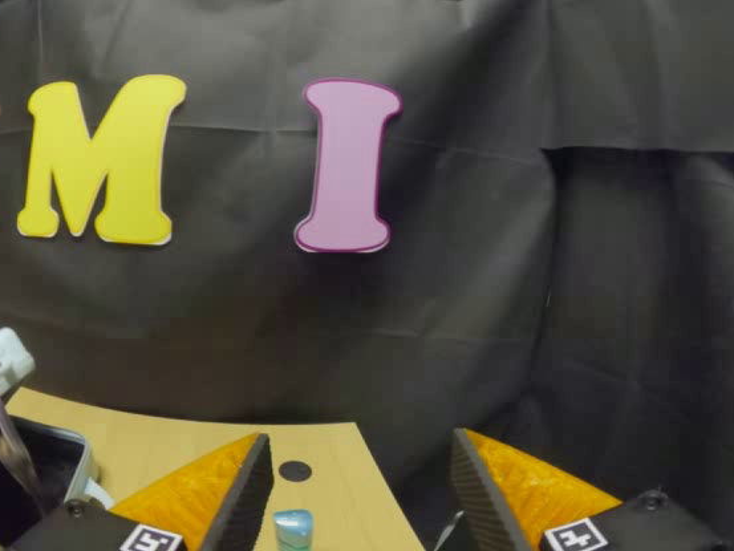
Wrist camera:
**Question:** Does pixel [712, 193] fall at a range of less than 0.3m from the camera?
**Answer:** No.

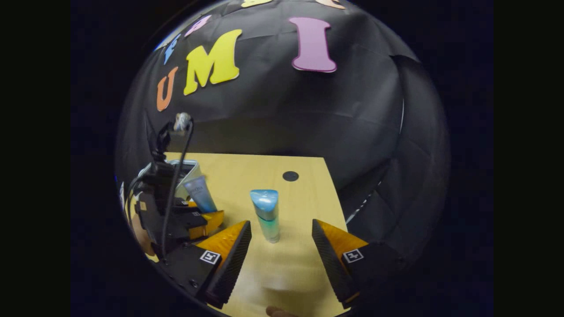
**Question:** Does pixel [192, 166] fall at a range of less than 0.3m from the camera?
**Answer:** No.

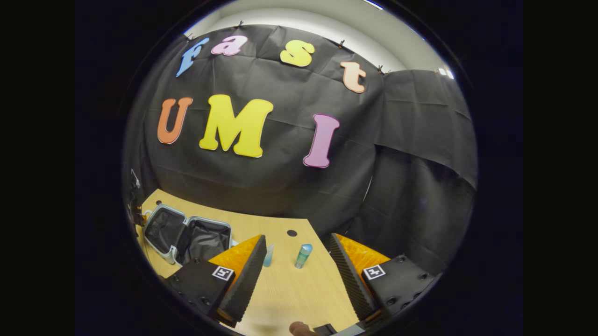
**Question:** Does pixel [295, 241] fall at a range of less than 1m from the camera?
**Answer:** Yes.

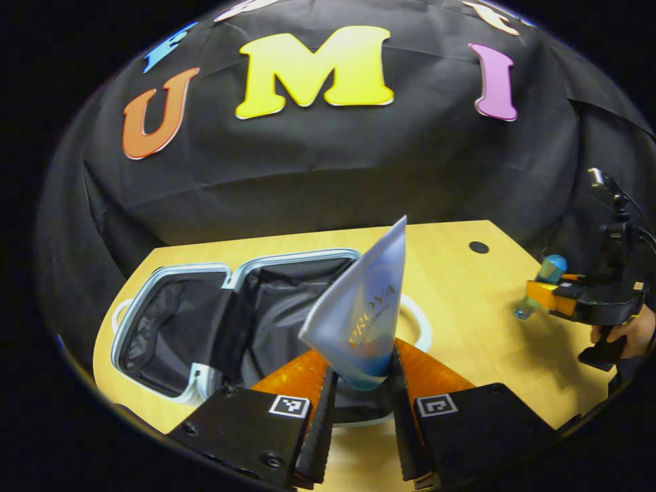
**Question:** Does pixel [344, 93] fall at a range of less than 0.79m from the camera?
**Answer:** Yes.

